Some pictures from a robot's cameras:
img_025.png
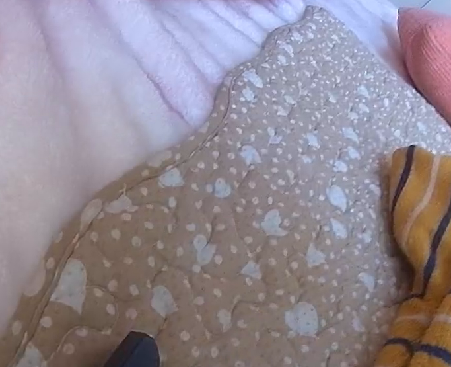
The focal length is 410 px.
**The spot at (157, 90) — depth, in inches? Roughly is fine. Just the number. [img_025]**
8

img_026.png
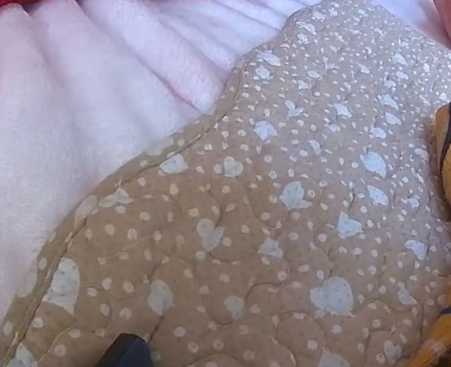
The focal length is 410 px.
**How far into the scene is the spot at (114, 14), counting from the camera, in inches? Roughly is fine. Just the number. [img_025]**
9

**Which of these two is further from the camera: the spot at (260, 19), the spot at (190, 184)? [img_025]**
spot at (260, 19)

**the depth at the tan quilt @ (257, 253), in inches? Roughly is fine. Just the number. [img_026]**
6

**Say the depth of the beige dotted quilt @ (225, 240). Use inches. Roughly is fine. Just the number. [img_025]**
6

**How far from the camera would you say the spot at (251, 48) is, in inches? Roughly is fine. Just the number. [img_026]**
11

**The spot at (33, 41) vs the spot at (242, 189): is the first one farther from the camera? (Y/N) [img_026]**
Y

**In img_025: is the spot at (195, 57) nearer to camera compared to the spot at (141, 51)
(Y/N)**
N

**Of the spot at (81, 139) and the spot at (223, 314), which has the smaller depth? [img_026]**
spot at (223, 314)

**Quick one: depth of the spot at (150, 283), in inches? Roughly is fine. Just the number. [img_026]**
5

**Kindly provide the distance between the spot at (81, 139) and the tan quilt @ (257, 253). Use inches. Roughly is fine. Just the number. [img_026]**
3

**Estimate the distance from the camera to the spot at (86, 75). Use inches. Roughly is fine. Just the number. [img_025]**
7

